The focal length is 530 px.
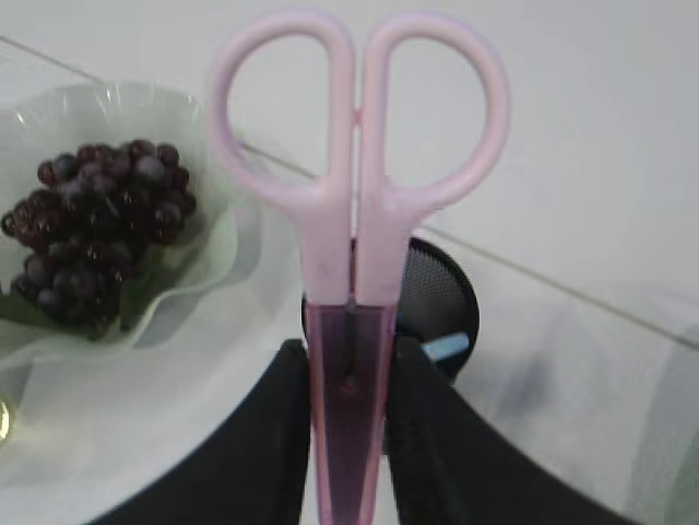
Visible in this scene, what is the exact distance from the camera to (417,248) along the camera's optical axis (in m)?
0.276

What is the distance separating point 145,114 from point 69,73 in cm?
14.8

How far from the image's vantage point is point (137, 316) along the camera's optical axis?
1.036ft

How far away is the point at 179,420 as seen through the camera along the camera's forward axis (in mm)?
324

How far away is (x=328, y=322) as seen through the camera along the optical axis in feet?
0.346

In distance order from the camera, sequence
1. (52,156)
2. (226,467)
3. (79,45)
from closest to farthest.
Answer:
(226,467)
(52,156)
(79,45)

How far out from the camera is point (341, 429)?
0.114 m

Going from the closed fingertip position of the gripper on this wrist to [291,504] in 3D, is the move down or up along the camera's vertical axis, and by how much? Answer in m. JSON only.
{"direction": "down", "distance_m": 0.018}

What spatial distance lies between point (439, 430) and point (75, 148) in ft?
1.325

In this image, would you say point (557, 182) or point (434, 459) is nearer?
point (434, 459)

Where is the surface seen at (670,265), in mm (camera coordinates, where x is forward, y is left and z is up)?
(378, -223, -17)

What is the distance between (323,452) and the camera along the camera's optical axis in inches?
4.59

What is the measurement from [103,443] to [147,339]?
0.066m

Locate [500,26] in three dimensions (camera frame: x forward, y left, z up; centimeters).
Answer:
(52.3, -14.5, 20.8)

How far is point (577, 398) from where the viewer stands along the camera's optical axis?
12.97 inches

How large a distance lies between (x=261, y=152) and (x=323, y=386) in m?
0.355

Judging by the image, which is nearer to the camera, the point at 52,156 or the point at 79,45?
the point at 52,156

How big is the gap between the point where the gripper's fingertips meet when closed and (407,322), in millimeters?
212

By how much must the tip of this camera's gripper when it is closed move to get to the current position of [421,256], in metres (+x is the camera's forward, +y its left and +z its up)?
(0.158, -0.037, 0.018)

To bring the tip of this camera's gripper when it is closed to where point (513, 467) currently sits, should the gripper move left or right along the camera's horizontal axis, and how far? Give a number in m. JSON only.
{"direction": "right", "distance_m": 0.023}

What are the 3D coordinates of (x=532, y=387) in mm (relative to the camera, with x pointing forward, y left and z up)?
(334, -112, -90)

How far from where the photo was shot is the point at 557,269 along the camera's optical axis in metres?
0.379

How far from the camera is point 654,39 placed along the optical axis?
0.509 m

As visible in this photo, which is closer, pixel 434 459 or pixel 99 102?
pixel 434 459

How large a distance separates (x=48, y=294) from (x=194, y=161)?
134 millimetres

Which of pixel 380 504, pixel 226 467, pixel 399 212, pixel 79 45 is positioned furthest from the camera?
pixel 79 45

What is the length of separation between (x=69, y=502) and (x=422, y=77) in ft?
1.352
